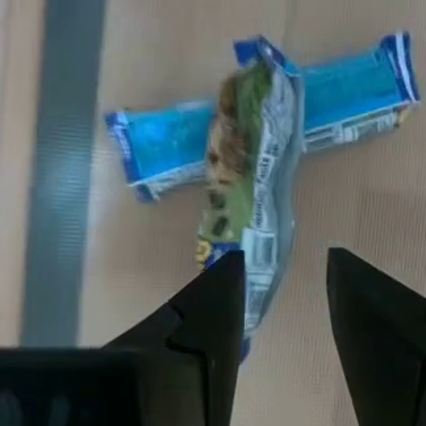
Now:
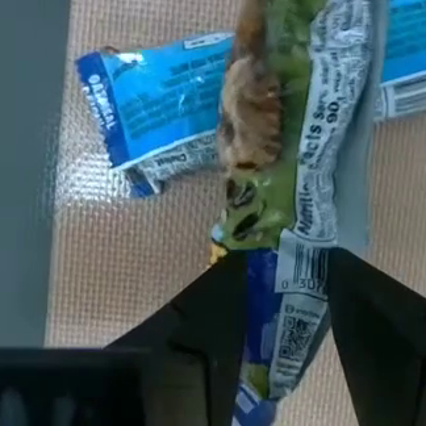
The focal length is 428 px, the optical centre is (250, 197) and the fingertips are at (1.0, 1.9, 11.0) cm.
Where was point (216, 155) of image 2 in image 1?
[199, 176]
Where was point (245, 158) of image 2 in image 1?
[224, 177]
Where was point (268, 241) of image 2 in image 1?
[235, 236]
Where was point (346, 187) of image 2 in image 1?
[281, 196]
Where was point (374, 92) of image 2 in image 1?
[298, 138]
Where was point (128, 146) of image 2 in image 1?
[139, 171]
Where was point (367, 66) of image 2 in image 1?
[293, 124]
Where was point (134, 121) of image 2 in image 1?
[144, 155]
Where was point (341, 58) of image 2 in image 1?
[278, 120]
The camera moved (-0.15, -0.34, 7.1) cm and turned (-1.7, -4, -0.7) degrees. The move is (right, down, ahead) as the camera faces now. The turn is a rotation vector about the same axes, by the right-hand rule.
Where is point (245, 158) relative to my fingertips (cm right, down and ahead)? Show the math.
In image 1: (224, 177)
Lens distortion: small
Without the rotation = (224, 177) rotated by (1.7, 4, 0.7) degrees = (254, 164)
Shift in x = 254 - 245 = 9 px, too small to triangulate
Depth by eye ≈ 9.9 cm
Right of the camera = (x - centre x) · depth / focal length = (245 - 250) · 9.9 / 428 = -0.1 cm
Down from the camera = (y - centre y) · depth / focal length = (158 - 197) · 9.9 / 428 = -0.9 cm
Offset = (right, down, depth) - fingertips = (-0.1, -0.9, 9.9) - (1.0, 1.9, 11.0) = (-1.1, -2.8, -1.1) cm
Between the fingers? no
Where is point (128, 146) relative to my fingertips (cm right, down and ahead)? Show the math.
In image 1: (139, 171)
Lens distortion: small
Without the rotation = (139, 171) rotated by (1.7, 4, 0.7) degrees = (171, 158)
Shift in x = 171 - 128 = 43 px
Pixels from centre = 171 - 250 = -79 px
Depth = (focal length · move right - pixels from centre · move ahead) / shift = (428 · (-0.15) - (-79) · 7.1) / 43 = (-64.2 - (-560.9)) / 43 = 496.7 / 43 = 11.6 cm
Right of the camera = (x - centre x) · depth / focal length = (128 - 250) · 11.6 / 428 = -3.3 cm
Down from the camera = (y - centre y) · depth / focal length = (146 - 197) · 11.6 / 428 = -1.4 cm
Offset = (right, down, depth) - fingertips = (-3.3, -1.4, 11.6) - (1.0, 1.9, 11.0) = (-4.3, -3.3, 0.6) cm
Between the fingers? no
